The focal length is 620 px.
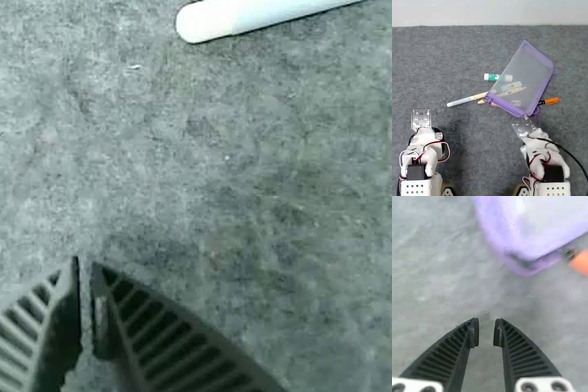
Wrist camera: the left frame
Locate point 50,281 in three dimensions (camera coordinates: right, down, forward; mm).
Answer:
(-30, 18, 126)

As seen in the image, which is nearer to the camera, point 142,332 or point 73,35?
point 142,332

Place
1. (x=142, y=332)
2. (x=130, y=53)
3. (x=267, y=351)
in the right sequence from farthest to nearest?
(x=130, y=53) → (x=267, y=351) → (x=142, y=332)

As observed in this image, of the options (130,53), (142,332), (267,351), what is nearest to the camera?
(142,332)

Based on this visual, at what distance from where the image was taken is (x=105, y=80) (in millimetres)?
176

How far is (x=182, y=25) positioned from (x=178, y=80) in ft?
0.055

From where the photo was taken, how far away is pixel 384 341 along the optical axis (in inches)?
6.38

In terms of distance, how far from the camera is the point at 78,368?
5.94 inches

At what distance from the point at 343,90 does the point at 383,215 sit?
0.038 meters

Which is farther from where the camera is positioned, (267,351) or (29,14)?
(29,14)

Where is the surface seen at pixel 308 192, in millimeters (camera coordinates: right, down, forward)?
(30, -1, 172)

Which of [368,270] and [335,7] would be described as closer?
[368,270]

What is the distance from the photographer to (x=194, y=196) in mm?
168

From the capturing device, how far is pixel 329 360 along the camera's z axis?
15.9 centimetres

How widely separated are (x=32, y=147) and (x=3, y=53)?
0.103 feet

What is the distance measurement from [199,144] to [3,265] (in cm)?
6.2

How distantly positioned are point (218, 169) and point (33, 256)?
55 millimetres

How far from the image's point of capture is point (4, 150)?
166 mm

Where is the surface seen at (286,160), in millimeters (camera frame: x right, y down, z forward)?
(25, -10, 174)

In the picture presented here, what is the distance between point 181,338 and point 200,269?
2.25 inches

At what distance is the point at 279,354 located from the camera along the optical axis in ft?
0.518

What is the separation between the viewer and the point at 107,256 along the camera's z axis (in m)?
0.161

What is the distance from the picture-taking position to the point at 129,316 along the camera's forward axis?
118mm
